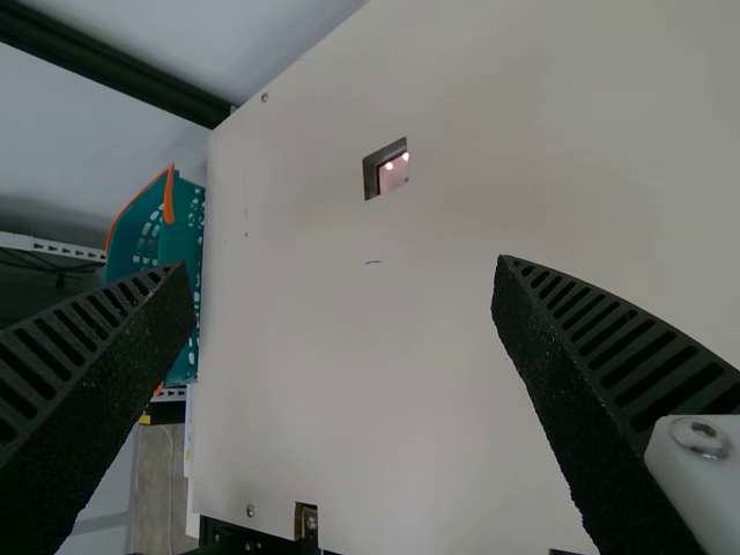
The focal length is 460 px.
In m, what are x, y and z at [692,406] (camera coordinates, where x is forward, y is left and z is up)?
(0.064, -0.046, -0.019)

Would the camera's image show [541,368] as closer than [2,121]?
Yes

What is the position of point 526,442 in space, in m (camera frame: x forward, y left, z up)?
(0.336, -0.116, -0.123)

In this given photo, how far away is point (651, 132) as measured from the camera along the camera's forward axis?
1.005 feet

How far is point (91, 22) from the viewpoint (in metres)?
0.608

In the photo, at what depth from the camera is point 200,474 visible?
64.8 cm

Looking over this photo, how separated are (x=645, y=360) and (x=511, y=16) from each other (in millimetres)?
410

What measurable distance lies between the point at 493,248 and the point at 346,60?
0.321 meters

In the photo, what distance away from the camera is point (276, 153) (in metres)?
0.624

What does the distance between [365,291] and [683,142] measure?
293 millimetres

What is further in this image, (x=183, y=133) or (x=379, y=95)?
(x=183, y=133)

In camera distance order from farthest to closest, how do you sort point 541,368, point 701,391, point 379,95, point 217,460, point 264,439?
point 217,460
point 264,439
point 379,95
point 541,368
point 701,391

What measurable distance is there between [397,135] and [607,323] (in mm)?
421

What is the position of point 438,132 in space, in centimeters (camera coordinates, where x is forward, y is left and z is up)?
(43.4, -6.5, 13.8)

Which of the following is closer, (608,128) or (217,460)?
(608,128)

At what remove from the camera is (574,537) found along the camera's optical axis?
1.001 feet

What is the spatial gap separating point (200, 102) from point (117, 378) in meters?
0.759

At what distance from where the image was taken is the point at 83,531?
229.3 cm

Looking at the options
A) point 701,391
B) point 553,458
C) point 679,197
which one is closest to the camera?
point 701,391

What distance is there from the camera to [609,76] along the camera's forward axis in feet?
1.084

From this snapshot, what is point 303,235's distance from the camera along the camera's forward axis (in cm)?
55.7

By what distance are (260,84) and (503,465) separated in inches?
26.44

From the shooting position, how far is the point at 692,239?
0.282 metres
